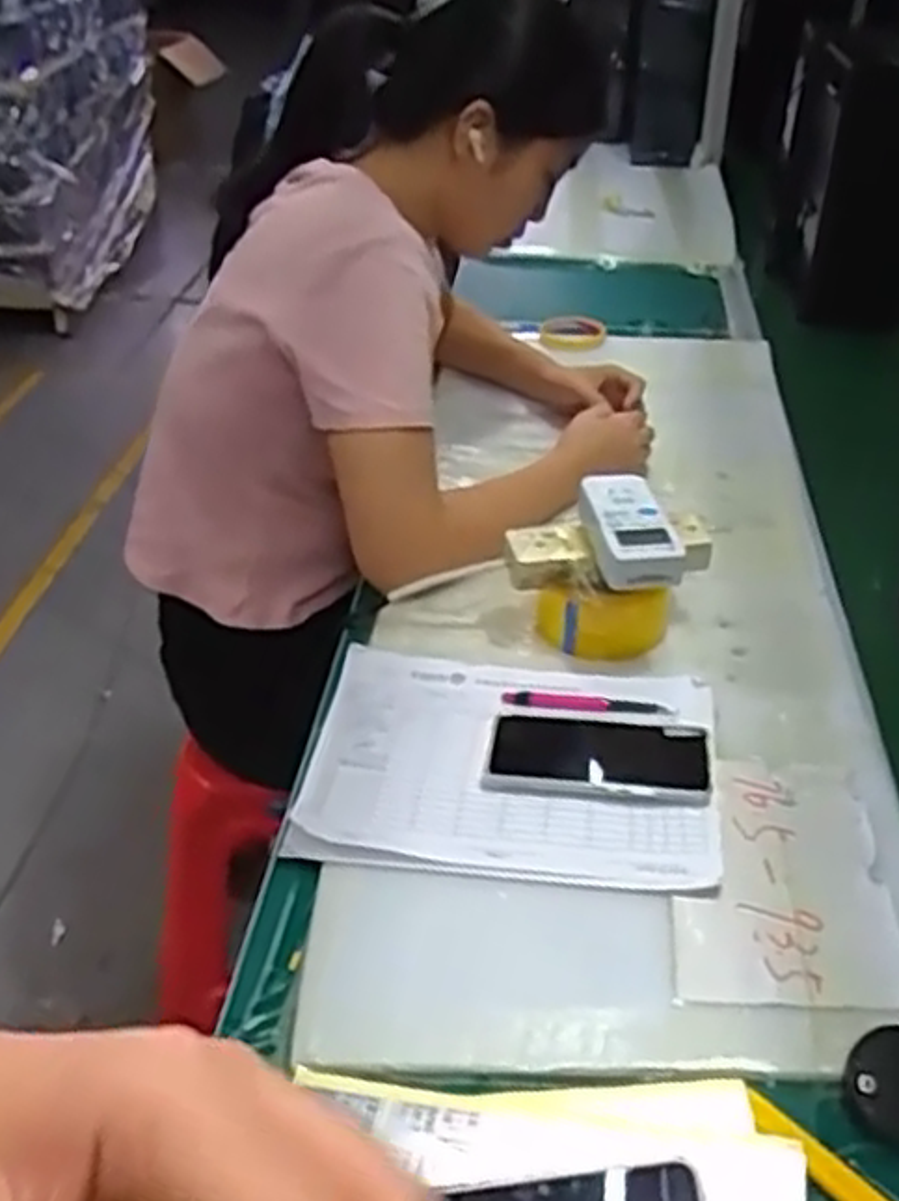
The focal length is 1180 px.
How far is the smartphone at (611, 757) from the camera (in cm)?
86.5
